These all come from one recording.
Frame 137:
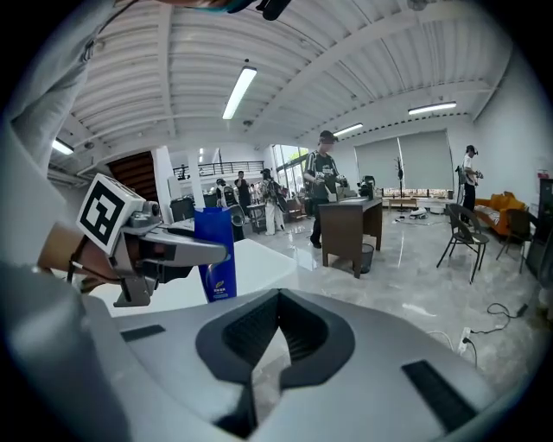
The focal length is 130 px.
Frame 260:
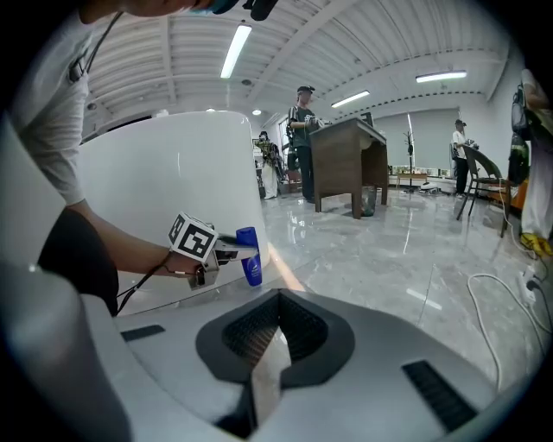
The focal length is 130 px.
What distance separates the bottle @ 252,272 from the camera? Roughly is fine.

36cm

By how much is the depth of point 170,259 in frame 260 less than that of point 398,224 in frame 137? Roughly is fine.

218cm

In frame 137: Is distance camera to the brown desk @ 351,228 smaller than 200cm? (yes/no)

Yes

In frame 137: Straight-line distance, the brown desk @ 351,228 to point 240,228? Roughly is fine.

229cm

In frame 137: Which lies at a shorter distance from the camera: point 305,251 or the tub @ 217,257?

The tub @ 217,257

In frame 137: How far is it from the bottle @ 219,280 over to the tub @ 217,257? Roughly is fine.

4cm

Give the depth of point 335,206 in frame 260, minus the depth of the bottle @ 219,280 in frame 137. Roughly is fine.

129cm

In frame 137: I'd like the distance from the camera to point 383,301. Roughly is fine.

80cm

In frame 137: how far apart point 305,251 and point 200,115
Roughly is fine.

317cm

